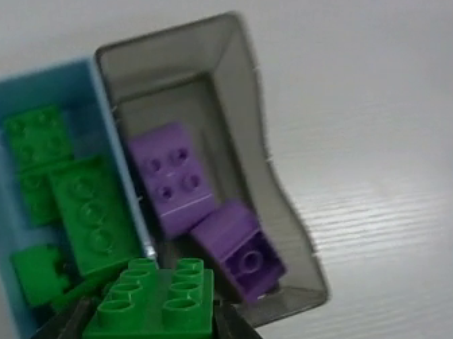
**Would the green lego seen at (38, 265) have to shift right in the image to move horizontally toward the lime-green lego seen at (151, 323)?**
yes

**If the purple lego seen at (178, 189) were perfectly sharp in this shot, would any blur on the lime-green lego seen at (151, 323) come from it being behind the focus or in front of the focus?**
in front of the focus

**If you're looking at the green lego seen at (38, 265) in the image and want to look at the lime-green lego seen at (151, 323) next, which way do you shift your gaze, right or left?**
right

